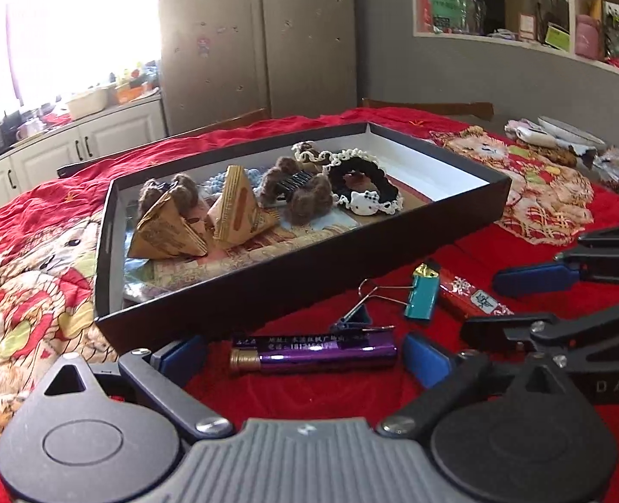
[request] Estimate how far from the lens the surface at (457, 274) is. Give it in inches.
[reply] about 7.9 inches
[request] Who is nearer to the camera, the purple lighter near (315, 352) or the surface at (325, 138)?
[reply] the purple lighter near (315, 352)
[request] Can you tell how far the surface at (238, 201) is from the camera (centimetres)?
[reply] about 21.3 centimetres
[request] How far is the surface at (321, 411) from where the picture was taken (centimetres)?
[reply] about 12.9 centimetres
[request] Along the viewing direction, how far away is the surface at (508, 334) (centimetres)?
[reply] about 13.0 centimetres
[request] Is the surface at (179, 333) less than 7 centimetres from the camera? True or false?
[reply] false
